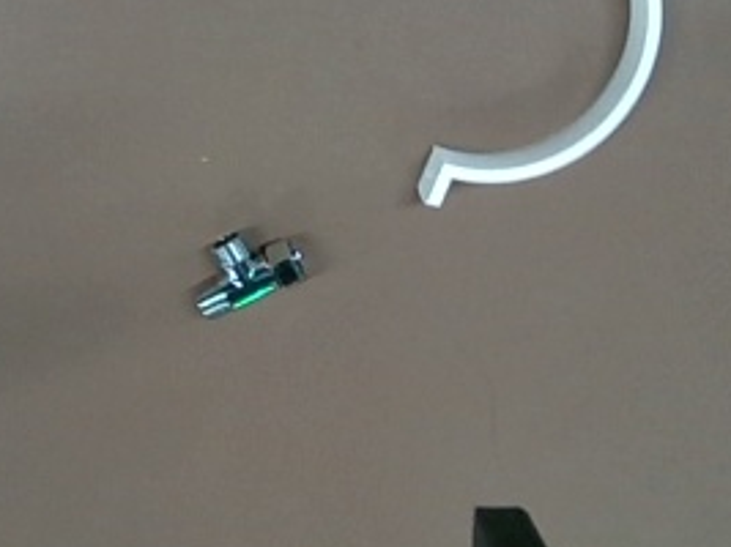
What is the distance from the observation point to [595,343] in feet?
2.00

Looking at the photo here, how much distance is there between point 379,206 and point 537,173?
0.08 meters

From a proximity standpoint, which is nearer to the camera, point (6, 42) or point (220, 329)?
point (6, 42)

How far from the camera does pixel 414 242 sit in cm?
57.7

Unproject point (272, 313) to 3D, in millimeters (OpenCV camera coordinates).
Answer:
(-52, 21, 583)

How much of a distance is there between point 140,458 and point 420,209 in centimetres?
21.1

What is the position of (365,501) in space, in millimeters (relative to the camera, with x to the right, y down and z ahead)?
(-2, 128, 630)

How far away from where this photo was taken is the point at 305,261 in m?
0.57

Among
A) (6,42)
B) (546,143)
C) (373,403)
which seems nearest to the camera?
(6,42)

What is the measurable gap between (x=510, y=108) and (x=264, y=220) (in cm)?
14.1

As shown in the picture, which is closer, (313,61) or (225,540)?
(313,61)

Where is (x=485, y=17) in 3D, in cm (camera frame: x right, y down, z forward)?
(6.1, -13.0, 53.8)

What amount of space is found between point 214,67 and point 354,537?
0.29 m

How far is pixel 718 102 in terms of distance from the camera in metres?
0.57

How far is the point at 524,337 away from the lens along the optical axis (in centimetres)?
60.4

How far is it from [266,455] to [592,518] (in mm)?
191

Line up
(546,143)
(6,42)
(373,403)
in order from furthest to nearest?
(373,403) → (546,143) → (6,42)

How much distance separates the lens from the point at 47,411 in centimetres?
58.9

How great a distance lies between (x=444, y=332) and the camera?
0.60 m

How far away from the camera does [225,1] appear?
0.52m

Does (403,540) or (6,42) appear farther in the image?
(403,540)

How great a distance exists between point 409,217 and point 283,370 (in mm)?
110

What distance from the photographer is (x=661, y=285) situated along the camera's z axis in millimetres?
602
